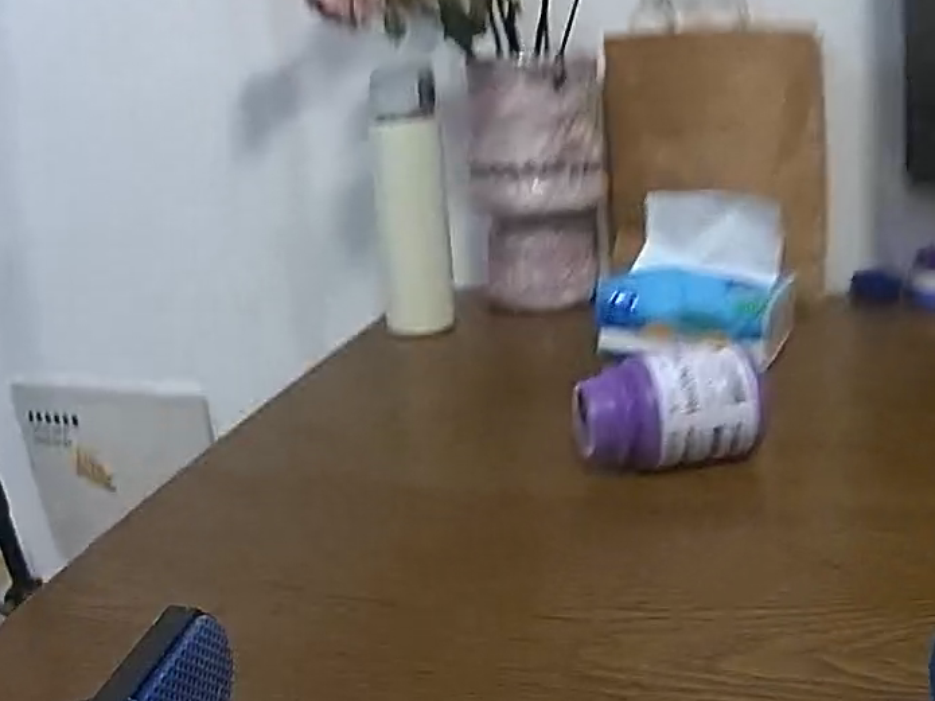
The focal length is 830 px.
Would choosing the white flask at <413, 218> be an error if the request was for whichever of the white flask at <413, 218> and the purple cup at <673, 409> is further right in the image?
yes

If air were blown at the purple cup at <673, 409> from the outside inward toward the photo's middle, which way would the purple cup at <673, 409> be pushed, left or right?
left

